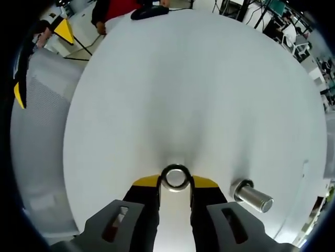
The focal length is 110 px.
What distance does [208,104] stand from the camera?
0.459 feet

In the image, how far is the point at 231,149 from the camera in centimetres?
13.0

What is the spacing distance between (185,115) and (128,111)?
0.253 feet

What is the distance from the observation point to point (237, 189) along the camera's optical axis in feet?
0.36

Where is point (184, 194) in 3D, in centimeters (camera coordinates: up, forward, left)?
(-8.4, 12.3, -1.7)

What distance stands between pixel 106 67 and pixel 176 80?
13.7 cm

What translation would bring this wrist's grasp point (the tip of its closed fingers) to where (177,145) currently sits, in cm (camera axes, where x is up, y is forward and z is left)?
(4.1, 0.7, -0.4)

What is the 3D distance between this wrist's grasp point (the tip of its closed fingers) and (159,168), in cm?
2.3

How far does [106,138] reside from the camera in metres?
0.14

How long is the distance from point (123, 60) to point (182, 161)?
0.19 metres

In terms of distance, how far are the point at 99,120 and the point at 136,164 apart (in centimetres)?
8.6

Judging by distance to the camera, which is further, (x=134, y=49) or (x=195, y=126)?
(x=134, y=49)

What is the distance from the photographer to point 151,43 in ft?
0.54

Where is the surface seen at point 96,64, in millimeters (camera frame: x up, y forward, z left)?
(130, 162, 155)

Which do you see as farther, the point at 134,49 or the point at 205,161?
the point at 134,49

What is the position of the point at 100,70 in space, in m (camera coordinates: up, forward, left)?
(0.109, 0.158, 0.134)

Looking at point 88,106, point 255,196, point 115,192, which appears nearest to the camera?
point 255,196

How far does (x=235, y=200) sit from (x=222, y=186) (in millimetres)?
33

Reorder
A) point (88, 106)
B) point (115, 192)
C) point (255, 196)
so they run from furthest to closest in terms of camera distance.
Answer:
1. point (88, 106)
2. point (115, 192)
3. point (255, 196)

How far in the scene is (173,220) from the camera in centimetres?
11.6

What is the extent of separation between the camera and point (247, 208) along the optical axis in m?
0.11

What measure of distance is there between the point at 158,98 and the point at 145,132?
0.05 metres

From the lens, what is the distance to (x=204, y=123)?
136 mm

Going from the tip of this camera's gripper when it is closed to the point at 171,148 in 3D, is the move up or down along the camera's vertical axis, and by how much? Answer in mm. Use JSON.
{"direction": "up", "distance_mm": 38}

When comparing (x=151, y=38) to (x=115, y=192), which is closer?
(x=115, y=192)

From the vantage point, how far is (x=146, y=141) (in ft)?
0.44

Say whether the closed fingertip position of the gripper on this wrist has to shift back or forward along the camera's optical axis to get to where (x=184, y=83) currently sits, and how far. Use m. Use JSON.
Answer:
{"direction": "forward", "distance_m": 0.020}
